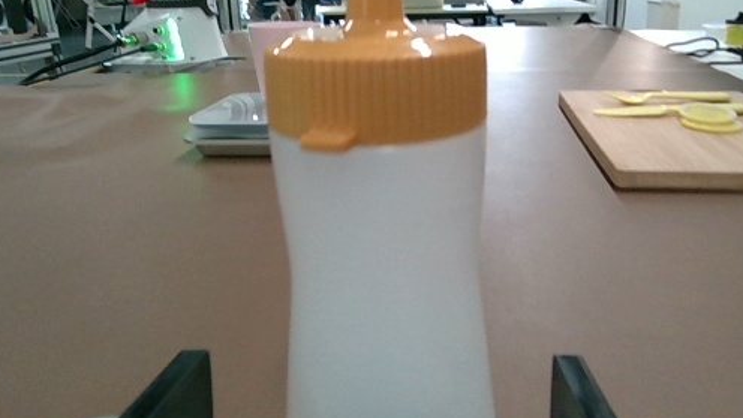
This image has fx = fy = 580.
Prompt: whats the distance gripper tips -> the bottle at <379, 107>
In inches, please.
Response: 3.3 in.

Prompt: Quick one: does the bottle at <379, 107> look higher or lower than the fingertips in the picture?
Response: Higher.

